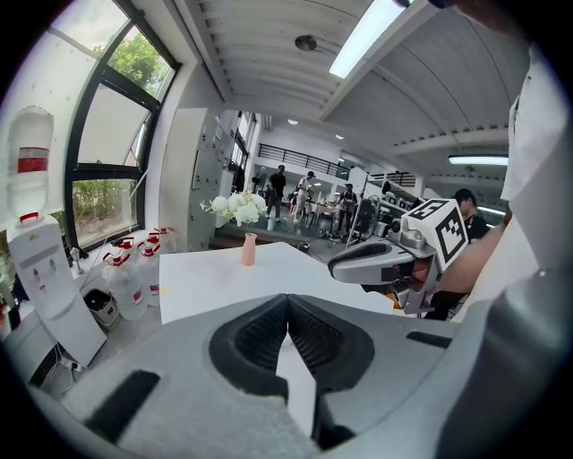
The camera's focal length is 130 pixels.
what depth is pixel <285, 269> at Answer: 0.59m.
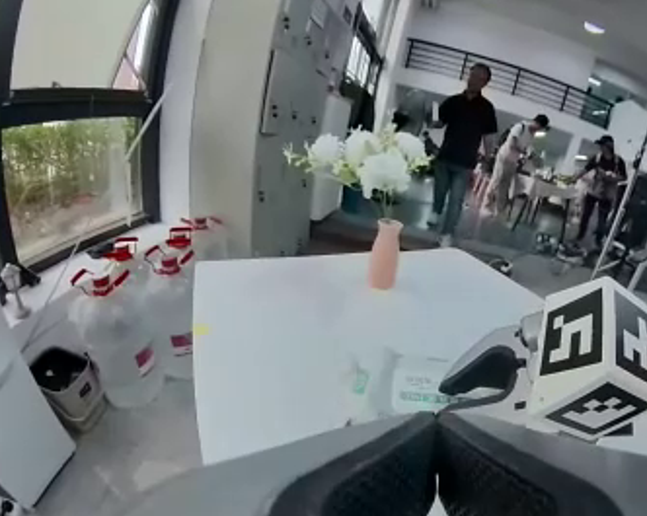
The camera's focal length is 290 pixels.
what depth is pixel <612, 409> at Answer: 0.10m.
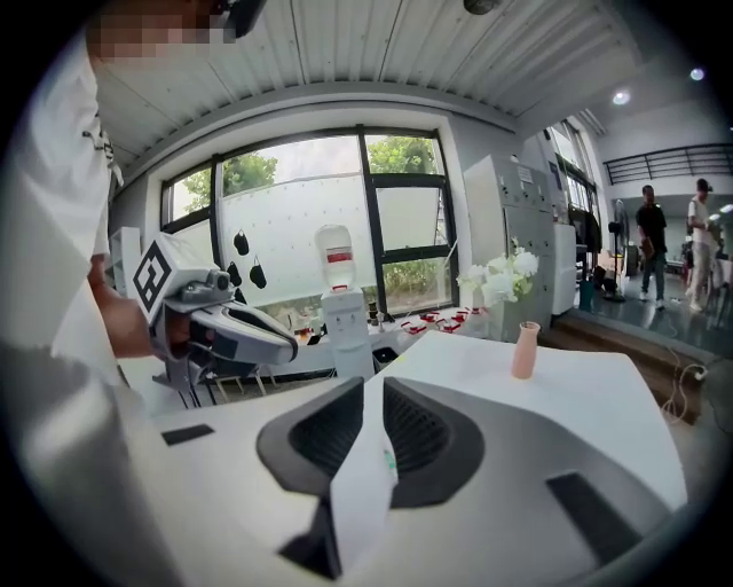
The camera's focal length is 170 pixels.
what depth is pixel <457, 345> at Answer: 0.53m.
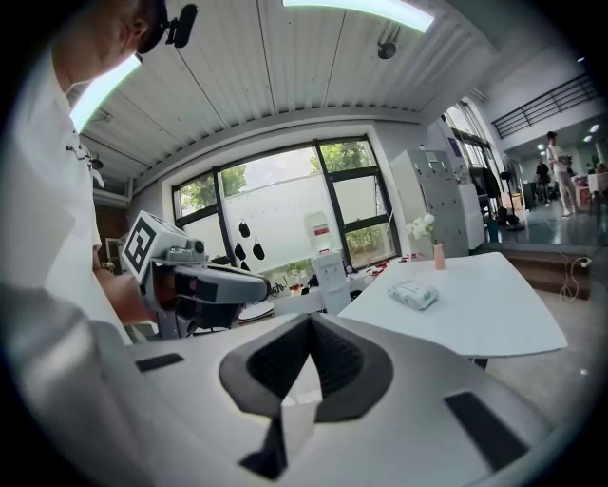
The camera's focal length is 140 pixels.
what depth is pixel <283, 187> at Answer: 2.12m.
